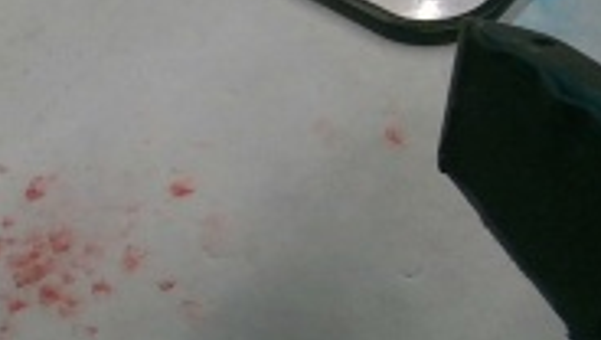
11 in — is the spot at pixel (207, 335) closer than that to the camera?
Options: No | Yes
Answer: Yes
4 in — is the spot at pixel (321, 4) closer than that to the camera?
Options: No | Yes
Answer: No
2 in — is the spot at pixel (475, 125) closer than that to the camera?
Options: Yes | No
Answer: No
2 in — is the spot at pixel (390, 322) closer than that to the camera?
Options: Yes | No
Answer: No
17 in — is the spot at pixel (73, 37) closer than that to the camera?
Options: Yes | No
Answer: Yes
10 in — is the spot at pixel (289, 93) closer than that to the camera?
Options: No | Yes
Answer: Yes
